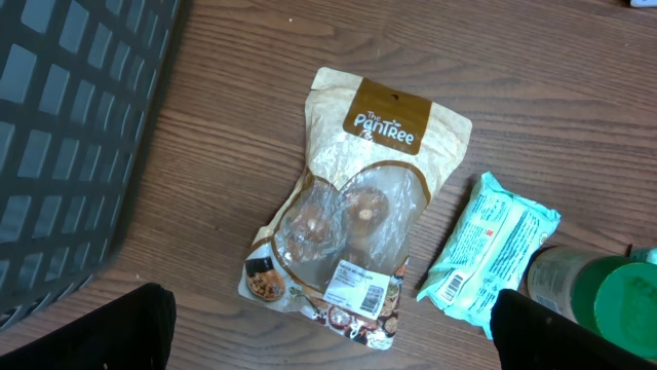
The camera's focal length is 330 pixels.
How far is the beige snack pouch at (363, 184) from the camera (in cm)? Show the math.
Physical span ~ 21.7 cm
Opposite edges: (312, 318), (399, 91)
Apparent span = sqrt((399 - 312)**2 + (318 - 91)**2) = 243 px
Depth = focal length * physical span / apparent span = 330 * 21.7 / 243 = 29.5 cm
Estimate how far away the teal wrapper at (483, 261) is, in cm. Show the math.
Physical span ~ 12.0 cm
Opposite edges: (452, 316), (521, 197)
Apparent span = sqrt((521 - 452)**2 + (316 - 197)**2) = 138 px
Depth = focal length * physical span / apparent span = 330 * 12.0 / 138 = 28.7 cm
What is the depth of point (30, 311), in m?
0.21
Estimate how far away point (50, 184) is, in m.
0.19
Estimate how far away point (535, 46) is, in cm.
32.1
